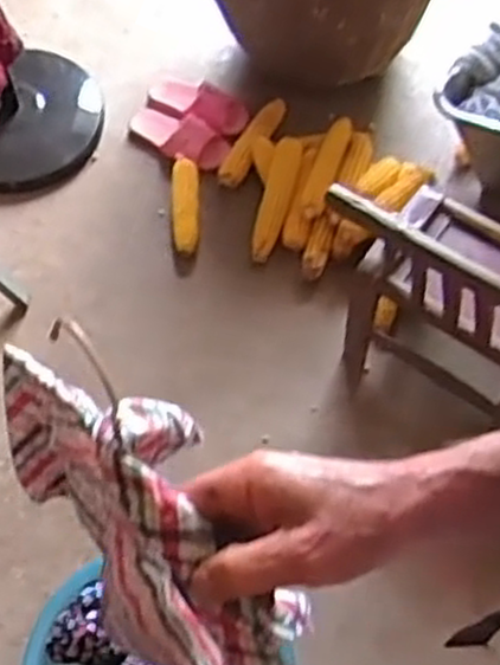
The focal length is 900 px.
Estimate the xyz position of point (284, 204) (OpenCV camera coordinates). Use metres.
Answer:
(0.067, -0.248, 1.787)

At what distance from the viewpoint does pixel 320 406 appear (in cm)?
161.2

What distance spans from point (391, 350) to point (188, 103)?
2.443ft

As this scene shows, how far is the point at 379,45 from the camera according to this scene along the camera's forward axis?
5.854 ft

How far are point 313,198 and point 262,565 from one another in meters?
1.373

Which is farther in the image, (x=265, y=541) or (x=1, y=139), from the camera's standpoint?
(x=1, y=139)

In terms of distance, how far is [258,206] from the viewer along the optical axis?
1839mm

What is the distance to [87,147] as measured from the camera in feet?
6.387

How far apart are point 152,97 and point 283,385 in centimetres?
73.3

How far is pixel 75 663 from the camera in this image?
1318mm

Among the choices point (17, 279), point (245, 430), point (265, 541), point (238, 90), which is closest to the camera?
point (265, 541)

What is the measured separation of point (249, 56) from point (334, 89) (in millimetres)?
190

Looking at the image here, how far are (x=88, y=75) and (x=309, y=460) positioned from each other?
1.855m

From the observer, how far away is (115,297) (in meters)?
1.710

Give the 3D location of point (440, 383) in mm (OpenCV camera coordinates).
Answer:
(333, 91, 1590)

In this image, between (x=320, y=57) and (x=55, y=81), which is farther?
(x=55, y=81)

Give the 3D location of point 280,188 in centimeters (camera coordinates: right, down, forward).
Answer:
(5.8, -27.9, 179.7)

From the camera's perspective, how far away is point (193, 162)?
1884mm

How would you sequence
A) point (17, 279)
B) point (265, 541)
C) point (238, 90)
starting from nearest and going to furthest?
point (265, 541), point (17, 279), point (238, 90)

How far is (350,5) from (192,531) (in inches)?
56.53

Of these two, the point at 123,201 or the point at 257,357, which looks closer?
the point at 257,357

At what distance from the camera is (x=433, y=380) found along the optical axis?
1597 millimetres

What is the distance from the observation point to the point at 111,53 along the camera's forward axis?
7.359 feet
